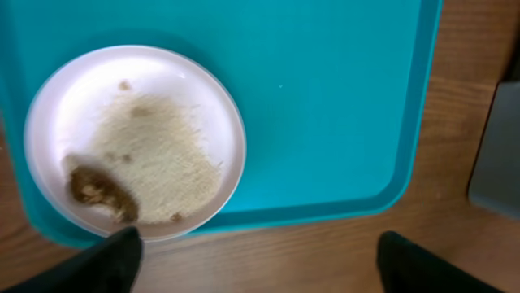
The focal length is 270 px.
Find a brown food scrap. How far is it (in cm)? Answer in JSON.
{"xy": [94, 188], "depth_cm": 23.6}
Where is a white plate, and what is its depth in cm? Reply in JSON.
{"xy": [158, 72], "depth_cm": 23.3}
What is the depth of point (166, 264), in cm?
30.3
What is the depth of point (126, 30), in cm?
22.8
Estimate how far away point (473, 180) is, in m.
0.372
